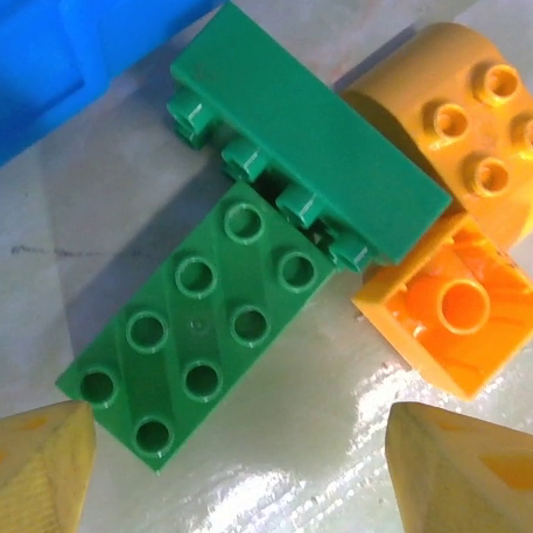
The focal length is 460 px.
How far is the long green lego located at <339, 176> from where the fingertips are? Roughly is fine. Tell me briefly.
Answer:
approx 5 centimetres
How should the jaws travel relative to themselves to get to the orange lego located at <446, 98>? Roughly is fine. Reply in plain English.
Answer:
Should be 5 centimetres to the right, 5 centimetres up and 5 centimetres forward.
